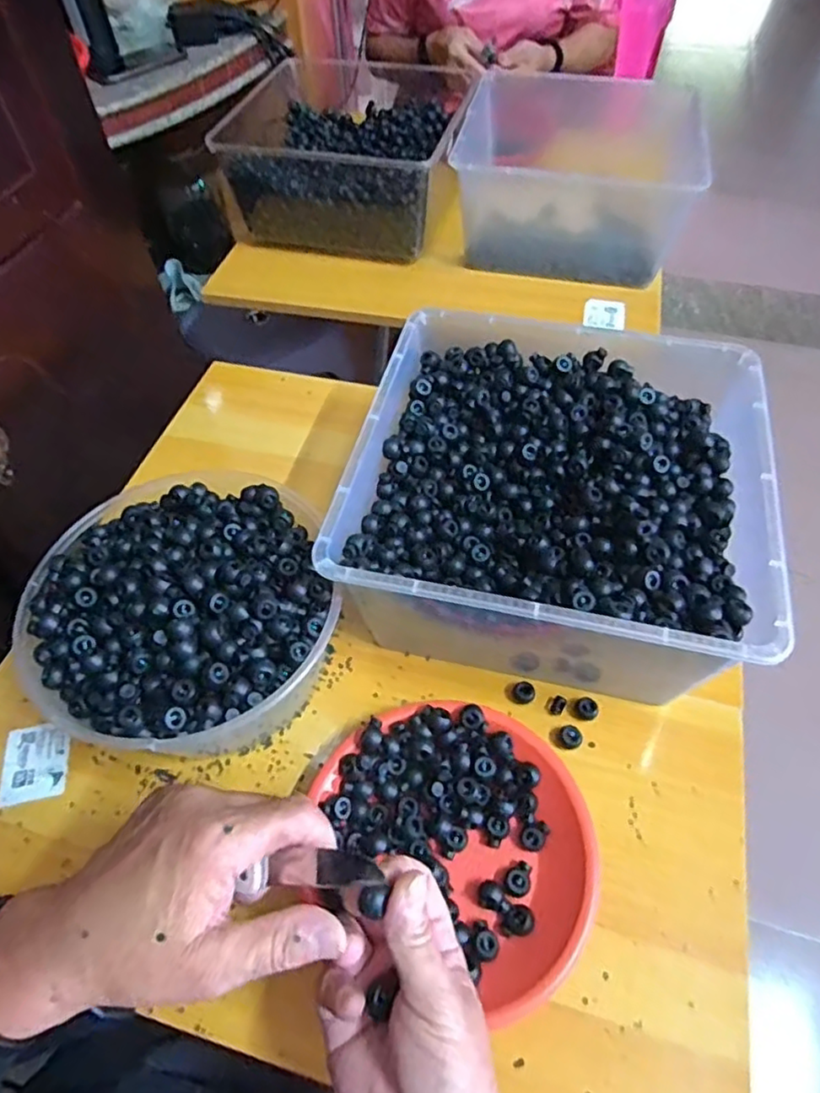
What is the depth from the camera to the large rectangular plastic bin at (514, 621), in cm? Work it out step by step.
Edge pixels: (314, 546), (785, 546)
Physical size across the view ≈ 39.9 cm
Size in pixels = 785 - 314 = 471 px
Focal length ≈ 630 px
Depth = focal length · physical size / size in pixels = 630 · 39.9 / 471 = 53.4 cm
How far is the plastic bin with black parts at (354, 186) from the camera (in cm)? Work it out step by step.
Edge pixels: (206, 139), (454, 139)
Physical size across the view ≈ 35.5 cm
Size in pixels = 454 - 206 = 248 px
Depth = focal length · physical size / size in pixels = 630 · 35.5 / 248 = 90.2 cm
